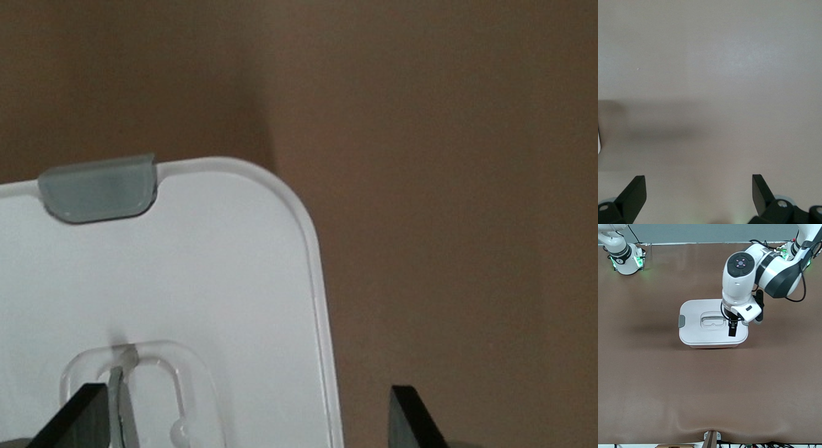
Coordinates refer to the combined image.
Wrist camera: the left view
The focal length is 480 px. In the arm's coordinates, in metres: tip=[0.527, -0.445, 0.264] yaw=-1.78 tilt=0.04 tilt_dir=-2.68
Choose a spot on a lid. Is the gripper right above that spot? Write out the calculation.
Lid: pixel (240, 264)
Going straight down, the gripper lands at: (257, 314)
Error right in the image ≈ -0.008 m
Error up in the image ≈ 0.030 m
Image right, in the arm's axes = (cos(yaw), sin(yaw)) = (cos(-1.78), sin(-1.78)) = (-0.208, -0.978)
Image up, in the arm's axes = (-sin(yaw), cos(yaw)) = (0.978, -0.208)
Move = error right · image right + error up · image up = -0.008 · (-0.208, -0.978) + 0.030 · (0.978, -0.208) = (0.031, 0.002) m
Goal = tip + move = (0.527, -0.445) + (0.031, 0.002) = (0.558, -0.443) m
Distance to move = √(0.031² + 0.002²) = 0.031 m
Lined up (within 0.02 m)? 0.031 ≥ 0.02, so no
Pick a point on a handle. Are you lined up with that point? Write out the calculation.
Handle: pixel (125, 445)
Going straight down, the gripper lands at: (257, 314)
Error right in the image ≈ -0.079 m
Error up in the image ≈ -0.076 m
Image right, in the arm's axes = (cos(yaw), sin(yaw)) = (cos(-1.78), sin(-1.78)) = (-0.208, -0.978)
Image up, in the arm's axes = (-sin(yaw), cos(yaw)) = (0.978, -0.208)
Move = error right · image right + error up · image up = -0.079 · (-0.208, -0.978) + (-0.076) · (0.978, -0.208) = (-0.058, 0.093) m
Goal = tip + move = (0.527, -0.445) + (-0.058, 0.093) = (0.469, -0.352) m
Distance to move = √((-0.058)² + 0.093²) = 0.110 m
Lined up (within 0.02 m)? 0.110 ≥ 0.02, so no
